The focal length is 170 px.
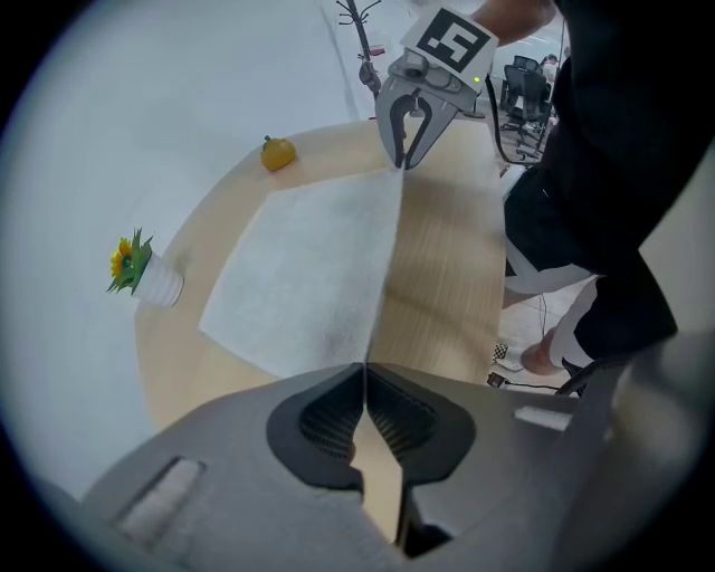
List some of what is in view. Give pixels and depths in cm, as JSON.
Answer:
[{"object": "towel", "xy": [313, 268], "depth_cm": 19.9}]

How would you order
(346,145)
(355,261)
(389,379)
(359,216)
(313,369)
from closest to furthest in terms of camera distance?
(389,379)
(313,369)
(355,261)
(359,216)
(346,145)

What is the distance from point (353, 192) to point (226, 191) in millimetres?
519

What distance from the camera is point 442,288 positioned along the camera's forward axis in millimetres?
153

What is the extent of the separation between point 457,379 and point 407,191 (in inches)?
9.27

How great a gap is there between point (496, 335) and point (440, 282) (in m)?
0.072

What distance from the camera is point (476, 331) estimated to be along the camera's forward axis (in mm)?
129

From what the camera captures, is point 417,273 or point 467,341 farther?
point 417,273

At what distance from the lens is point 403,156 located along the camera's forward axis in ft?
0.638

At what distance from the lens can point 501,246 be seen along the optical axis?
15.5 centimetres

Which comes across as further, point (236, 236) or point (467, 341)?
point (236, 236)

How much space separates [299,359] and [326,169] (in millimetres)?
344

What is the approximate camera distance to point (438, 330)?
0.455ft

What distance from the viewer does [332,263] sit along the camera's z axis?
19.5 cm

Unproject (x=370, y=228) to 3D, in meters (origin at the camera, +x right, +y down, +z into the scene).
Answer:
(0.013, -0.068, 0.204)

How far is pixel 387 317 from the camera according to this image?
0.155 m

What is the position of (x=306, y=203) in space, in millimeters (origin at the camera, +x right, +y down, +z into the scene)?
(-91, -134, 264)

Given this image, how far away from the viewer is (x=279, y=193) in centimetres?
30.9
